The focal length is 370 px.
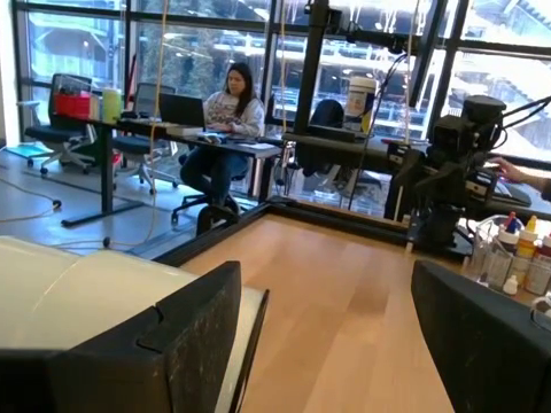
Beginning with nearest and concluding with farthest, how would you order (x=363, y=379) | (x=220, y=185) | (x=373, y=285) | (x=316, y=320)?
1. (x=363, y=379)
2. (x=316, y=320)
3. (x=373, y=285)
4. (x=220, y=185)

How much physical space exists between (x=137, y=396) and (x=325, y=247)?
646 mm

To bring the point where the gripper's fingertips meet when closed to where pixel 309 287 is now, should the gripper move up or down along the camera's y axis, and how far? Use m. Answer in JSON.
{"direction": "down", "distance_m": 0.095}

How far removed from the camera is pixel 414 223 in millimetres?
810

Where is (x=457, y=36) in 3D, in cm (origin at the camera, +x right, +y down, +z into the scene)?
(151.8, -142.2, 305.3)

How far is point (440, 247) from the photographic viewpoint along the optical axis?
27.54 inches

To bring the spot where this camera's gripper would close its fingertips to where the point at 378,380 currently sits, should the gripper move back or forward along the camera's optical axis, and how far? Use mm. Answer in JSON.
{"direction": "forward", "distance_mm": 251}

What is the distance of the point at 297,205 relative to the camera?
869 millimetres

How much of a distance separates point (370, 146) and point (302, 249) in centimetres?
56.4

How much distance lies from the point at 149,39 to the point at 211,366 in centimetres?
443.9

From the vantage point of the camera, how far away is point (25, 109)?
4.363 meters

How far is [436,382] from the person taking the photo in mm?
368

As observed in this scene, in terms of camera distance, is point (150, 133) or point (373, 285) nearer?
point (373, 285)

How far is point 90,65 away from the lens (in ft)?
13.678

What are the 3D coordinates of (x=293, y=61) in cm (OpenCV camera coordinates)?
(16.4, -131.3, 336.9)

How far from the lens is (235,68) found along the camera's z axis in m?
2.985

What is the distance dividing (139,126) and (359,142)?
5.392ft

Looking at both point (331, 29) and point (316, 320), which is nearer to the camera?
point (316, 320)

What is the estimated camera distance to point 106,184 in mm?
3071

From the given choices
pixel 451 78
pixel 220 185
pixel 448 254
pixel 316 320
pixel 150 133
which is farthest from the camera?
pixel 451 78

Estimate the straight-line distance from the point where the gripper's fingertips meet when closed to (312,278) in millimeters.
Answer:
458

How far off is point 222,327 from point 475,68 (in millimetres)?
3647

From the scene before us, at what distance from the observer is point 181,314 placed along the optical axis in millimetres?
70

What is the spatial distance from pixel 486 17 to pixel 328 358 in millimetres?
3486

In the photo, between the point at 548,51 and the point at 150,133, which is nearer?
the point at 150,133

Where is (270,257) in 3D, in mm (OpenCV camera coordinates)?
(-8, 83, 605)

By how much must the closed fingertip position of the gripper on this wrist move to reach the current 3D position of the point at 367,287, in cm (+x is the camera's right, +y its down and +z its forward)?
(12.6, 10.1, 44.3)
